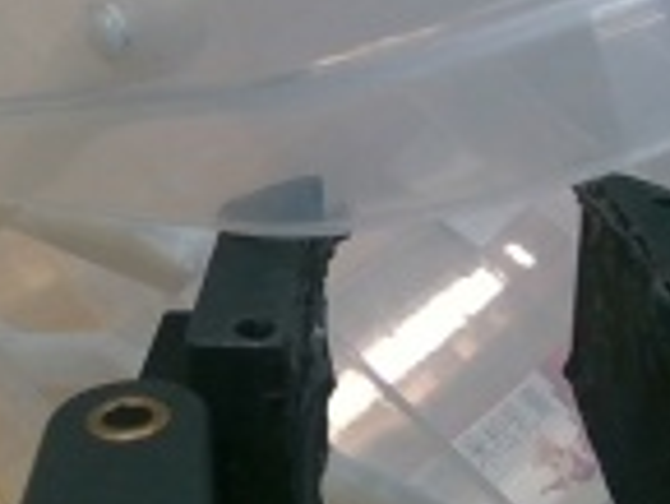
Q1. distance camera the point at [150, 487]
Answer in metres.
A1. 0.065 metres.

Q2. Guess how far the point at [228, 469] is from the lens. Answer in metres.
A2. 0.080 metres.

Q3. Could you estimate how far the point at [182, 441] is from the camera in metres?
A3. 0.069 metres.

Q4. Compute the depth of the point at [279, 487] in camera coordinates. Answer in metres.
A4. 0.080 metres.

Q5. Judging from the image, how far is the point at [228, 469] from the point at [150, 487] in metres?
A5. 0.015 metres.

